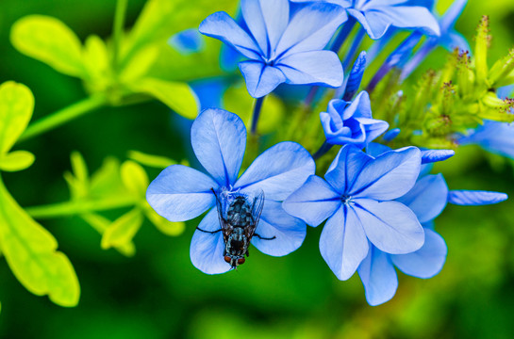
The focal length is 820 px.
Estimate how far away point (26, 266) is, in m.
0.14
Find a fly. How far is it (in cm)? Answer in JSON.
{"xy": [239, 226], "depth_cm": 12.4}
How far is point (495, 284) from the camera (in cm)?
19.5
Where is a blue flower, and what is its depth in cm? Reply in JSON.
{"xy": [225, 183], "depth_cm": 12.7}
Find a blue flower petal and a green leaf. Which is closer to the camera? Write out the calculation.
Blue flower petal: pixel (277, 171), depth: about 12.2 cm
Green leaf: pixel (49, 43), depth: about 15.3 cm
Depths: 12.2 < 15.3
Closer to the camera: blue flower petal
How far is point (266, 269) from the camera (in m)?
0.21
